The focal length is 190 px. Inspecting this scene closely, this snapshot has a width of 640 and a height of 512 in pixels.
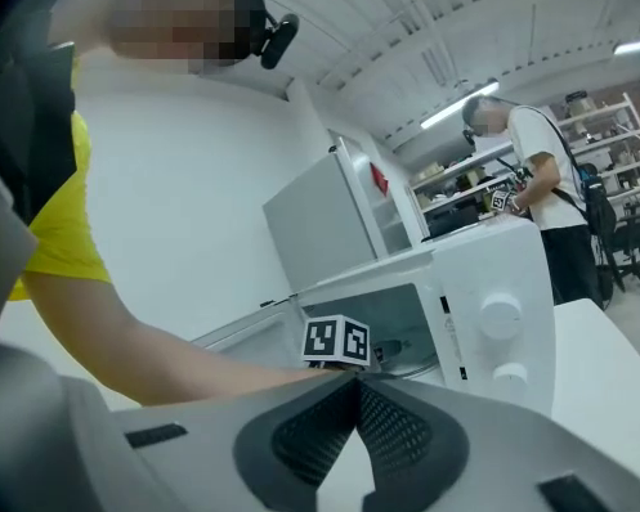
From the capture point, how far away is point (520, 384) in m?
0.092

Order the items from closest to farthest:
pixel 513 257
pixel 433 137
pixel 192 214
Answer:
pixel 513 257
pixel 192 214
pixel 433 137

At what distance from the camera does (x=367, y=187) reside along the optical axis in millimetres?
725

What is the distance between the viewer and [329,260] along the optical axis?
83.1 centimetres

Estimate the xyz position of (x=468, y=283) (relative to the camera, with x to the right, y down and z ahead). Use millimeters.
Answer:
(128, 22, 138)

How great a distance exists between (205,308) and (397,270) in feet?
2.869

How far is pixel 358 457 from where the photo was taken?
191 millimetres

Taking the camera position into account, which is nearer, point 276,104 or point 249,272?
point 249,272

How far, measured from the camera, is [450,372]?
189mm

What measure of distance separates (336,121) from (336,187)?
1.373m

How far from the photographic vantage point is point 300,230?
0.911 meters

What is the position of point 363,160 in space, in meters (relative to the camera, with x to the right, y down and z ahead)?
(0.185, -0.439, 0.828)

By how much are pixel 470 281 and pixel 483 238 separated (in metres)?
0.039

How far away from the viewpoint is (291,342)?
405 millimetres

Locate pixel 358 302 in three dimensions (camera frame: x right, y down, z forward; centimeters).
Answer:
(11.1, 13.8, 54.9)

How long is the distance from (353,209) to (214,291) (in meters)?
0.715

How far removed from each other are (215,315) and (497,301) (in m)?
0.976

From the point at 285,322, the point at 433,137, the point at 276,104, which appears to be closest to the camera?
the point at 285,322

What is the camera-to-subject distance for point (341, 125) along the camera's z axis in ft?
5.634

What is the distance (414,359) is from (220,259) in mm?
930

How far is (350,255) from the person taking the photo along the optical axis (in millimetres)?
758

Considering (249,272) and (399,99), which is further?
(399,99)

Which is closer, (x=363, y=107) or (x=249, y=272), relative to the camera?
(x=249, y=272)
